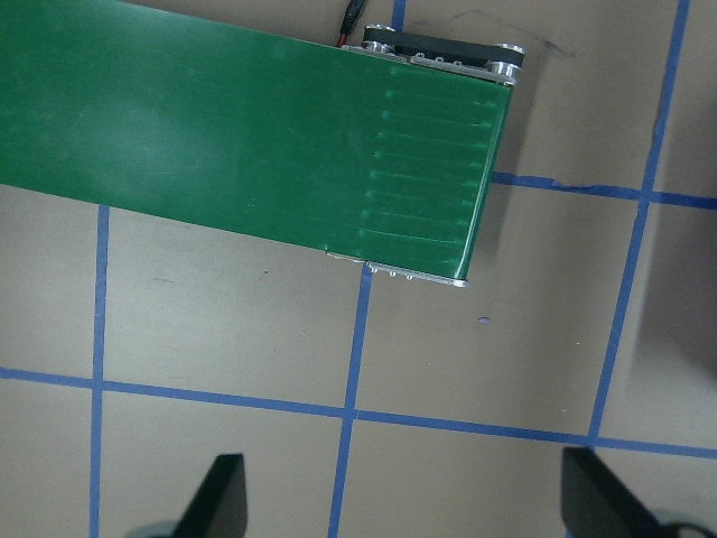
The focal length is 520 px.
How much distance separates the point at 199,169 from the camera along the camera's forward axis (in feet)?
1.312

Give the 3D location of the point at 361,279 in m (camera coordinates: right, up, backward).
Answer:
(0.000, -0.010, -0.488)

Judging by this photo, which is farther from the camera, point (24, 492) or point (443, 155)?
point (24, 492)

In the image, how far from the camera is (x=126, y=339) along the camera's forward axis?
1.640 ft

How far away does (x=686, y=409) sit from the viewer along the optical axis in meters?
0.512

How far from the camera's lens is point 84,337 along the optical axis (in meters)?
0.500

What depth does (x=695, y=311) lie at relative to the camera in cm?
49.3

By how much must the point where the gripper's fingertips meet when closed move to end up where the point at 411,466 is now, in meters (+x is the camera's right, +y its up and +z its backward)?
(0.039, -0.141, -0.363)

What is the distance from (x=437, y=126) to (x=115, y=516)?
0.498m

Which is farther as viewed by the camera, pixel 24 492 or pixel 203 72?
pixel 24 492

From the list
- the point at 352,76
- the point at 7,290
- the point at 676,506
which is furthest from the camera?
the point at 676,506

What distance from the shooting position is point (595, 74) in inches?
17.83

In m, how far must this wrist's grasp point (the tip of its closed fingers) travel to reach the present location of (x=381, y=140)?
0.280

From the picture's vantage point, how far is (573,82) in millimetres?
454

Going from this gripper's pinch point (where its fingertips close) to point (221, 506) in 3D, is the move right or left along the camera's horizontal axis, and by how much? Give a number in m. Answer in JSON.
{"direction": "left", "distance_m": 0.044}

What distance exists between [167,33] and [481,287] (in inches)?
13.23

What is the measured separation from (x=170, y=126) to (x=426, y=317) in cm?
27.6

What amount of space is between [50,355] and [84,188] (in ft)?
0.644

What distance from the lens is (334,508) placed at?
532 mm

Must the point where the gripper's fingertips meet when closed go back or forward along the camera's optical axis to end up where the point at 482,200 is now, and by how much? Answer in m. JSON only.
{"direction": "forward", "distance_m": 0.243}

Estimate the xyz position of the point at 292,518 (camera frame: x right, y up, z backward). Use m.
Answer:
(-0.070, -0.256, -0.534)

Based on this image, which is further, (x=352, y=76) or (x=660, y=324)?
(x=660, y=324)

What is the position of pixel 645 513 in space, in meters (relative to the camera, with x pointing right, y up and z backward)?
(0.061, -0.052, -0.111)

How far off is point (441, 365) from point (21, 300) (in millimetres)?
406

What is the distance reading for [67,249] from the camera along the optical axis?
19.06 inches

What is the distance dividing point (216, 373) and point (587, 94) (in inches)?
16.78

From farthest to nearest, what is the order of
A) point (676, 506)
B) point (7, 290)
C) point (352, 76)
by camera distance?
point (676, 506), point (7, 290), point (352, 76)
